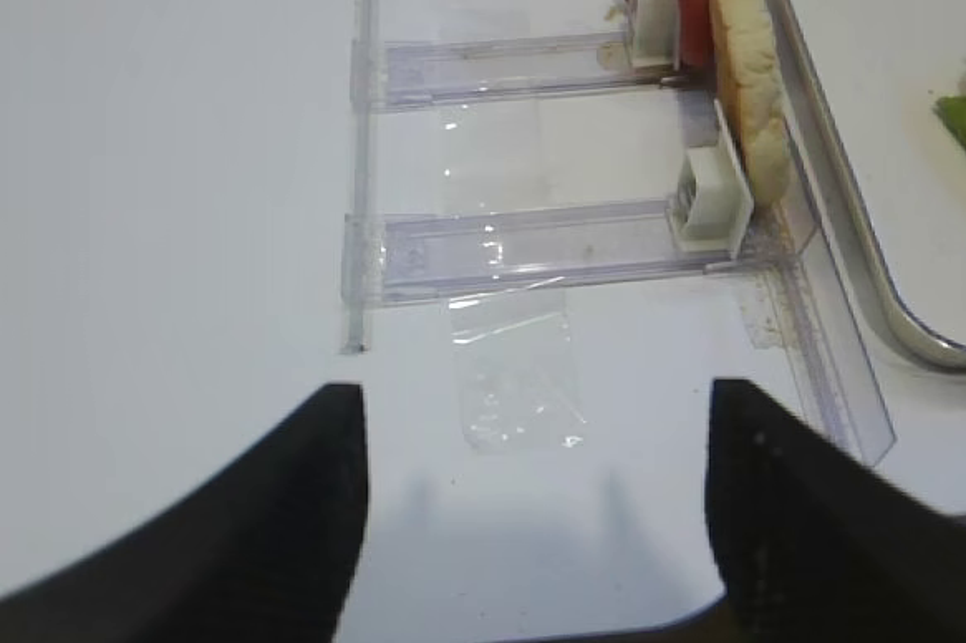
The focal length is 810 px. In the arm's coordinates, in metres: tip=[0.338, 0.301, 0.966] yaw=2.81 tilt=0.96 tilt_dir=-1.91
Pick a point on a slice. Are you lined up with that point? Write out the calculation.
Slice: pixel (741, 27)
Where the gripper would land if it went straight down: (528, 624)
Offset right in the picture ~ 0.072 m
Offset up in the picture ~ 0.171 m
Picture right, in the arm's axes = (cos(yaw), sin(yaw)) = (cos(2.81), sin(2.81)) = (-0.946, 0.326)
Picture up, in the arm's axes = (-sin(yaw), cos(yaw)) = (-0.326, -0.946)
Move = offset right * picture right + offset up * picture up = 0.072 * (-0.946, 0.326) + 0.171 * (-0.326, -0.946) = (-0.124, -0.138) m
Goal = tip + move = (0.338, 0.301) + (-0.124, -0.138) = (0.214, 0.163) m
Length of the move = sqrt((-0.124)**2 + (-0.138)**2) = 0.186 m
Lined up (within 0.02 m)? 0.186 >= 0.02, so no
